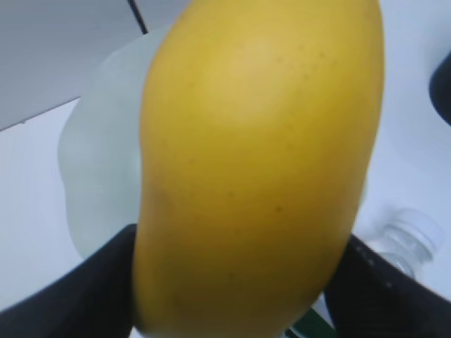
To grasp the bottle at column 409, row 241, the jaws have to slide right.
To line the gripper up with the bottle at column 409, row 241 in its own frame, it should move 111 mm right and 54 mm down.
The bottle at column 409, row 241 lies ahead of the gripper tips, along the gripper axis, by 83 mm.
